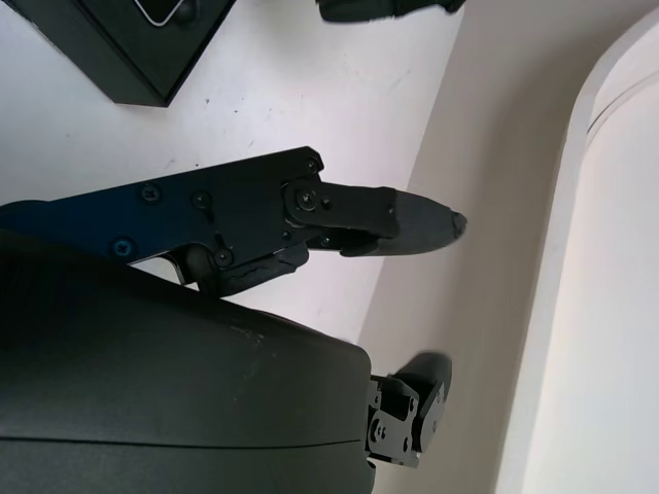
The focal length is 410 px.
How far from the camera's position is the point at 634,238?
54.6cm

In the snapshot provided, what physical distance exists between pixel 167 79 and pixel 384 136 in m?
0.339

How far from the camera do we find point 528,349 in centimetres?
44.5

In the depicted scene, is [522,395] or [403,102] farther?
[403,102]

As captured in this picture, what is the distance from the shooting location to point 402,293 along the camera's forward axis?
554 mm

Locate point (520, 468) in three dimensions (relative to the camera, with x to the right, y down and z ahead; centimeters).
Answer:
(18.7, 22.7, 41.2)

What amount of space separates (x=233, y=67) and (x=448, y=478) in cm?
49.0

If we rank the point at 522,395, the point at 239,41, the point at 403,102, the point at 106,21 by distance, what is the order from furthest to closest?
the point at 403,102 > the point at 522,395 > the point at 239,41 > the point at 106,21

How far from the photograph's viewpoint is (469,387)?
1.650ft

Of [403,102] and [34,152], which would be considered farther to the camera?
[403,102]

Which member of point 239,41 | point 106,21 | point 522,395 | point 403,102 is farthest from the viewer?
point 403,102

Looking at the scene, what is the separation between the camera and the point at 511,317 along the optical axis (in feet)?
1.690

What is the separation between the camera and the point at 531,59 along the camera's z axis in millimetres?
619

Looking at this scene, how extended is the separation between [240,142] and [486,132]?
0.430 meters

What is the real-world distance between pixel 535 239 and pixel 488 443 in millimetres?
265

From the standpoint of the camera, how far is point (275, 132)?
1.066ft

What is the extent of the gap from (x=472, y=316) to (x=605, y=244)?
21.6 centimetres

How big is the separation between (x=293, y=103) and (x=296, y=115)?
0.035ft

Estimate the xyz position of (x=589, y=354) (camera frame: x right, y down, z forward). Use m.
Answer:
(0.322, 0.137, 0.514)

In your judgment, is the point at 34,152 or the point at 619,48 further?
the point at 619,48

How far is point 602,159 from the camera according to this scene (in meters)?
0.584

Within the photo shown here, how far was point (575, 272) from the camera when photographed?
1.795ft

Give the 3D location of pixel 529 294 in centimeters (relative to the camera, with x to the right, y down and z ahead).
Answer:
(24.6, 6.0, 51.7)
